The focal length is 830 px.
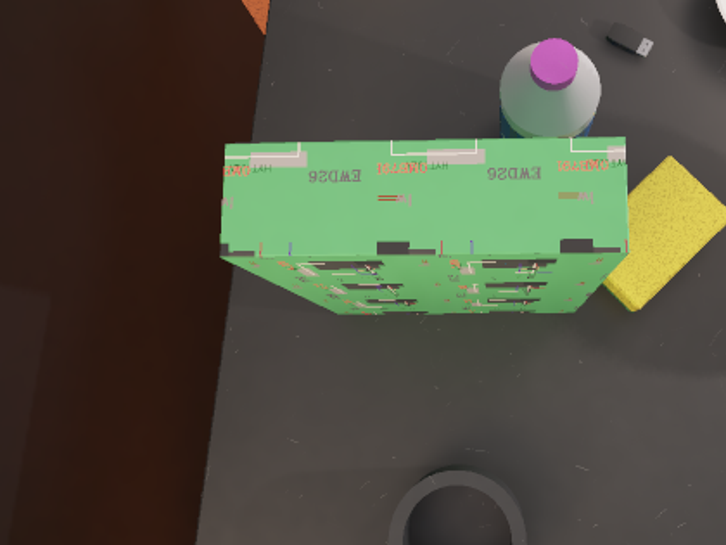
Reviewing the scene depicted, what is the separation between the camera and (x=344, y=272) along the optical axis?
1.411 feet

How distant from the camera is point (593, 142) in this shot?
1.197 ft

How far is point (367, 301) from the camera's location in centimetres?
56.9

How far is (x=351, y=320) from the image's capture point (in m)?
0.660

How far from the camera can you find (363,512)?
0.638m

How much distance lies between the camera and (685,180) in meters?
0.596

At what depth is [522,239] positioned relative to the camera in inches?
14.33

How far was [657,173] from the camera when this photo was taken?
601mm

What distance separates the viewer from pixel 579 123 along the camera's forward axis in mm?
540
